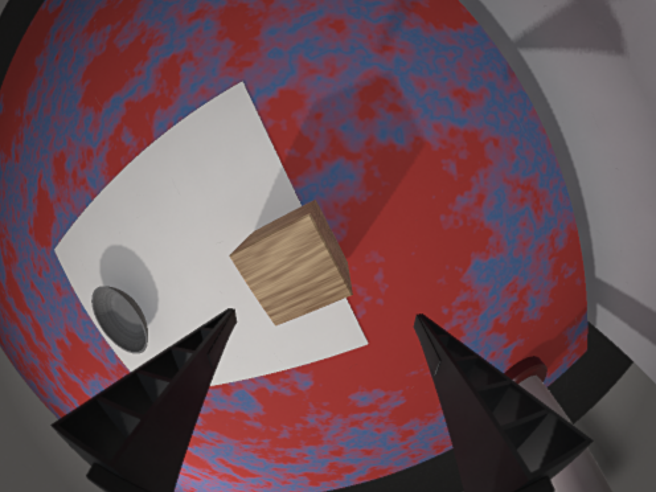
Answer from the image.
Q: Can you tell how far the bowl near [121, 319] is from the camera, in cm?
A: ~23 cm
Q: What distance separates the block near [294, 265] from the camera, in cm?
A: ~15 cm
Q: How far off is the spot at pixel [298, 414] from whoever took this picture, in cm?
A: ~27 cm
Q: How much distance separates the camera from the spot at pixel [265, 147], in cm?
A: ~18 cm
